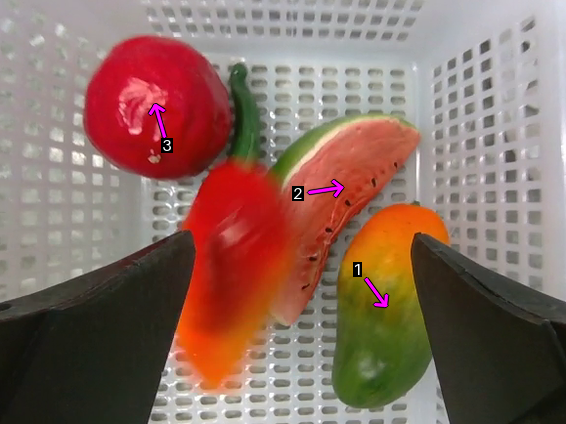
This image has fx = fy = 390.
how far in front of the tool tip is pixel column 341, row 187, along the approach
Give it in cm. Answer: approximately 6.8 cm
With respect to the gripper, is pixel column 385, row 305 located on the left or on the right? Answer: right
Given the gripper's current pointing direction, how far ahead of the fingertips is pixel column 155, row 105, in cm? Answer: approximately 6.6 cm
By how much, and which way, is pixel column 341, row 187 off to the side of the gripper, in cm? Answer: right: 2.1 cm
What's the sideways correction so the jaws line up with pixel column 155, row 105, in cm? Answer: left: 7.0 cm
